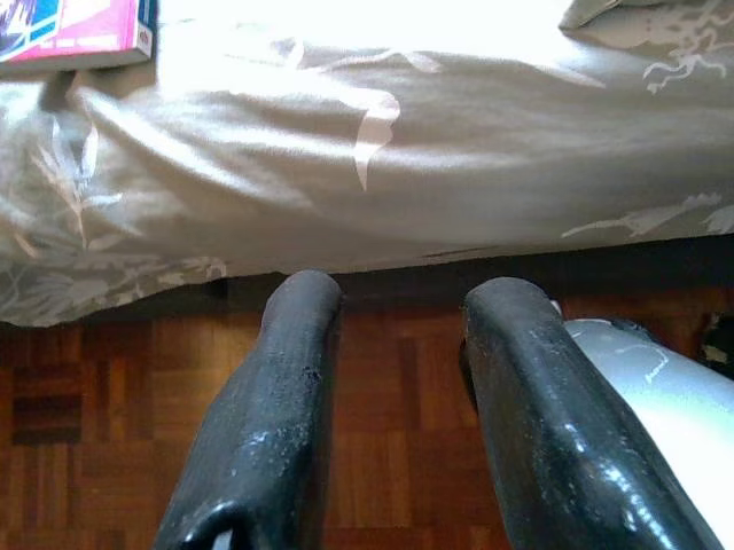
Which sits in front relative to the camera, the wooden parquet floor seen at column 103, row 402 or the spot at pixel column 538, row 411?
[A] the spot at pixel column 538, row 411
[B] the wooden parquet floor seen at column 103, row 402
A
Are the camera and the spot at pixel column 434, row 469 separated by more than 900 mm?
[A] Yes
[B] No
B
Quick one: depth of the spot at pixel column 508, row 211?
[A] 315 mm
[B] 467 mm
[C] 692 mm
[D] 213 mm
A
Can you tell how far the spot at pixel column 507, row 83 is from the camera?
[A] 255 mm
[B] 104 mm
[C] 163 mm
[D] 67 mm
A
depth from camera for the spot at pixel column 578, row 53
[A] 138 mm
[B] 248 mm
B
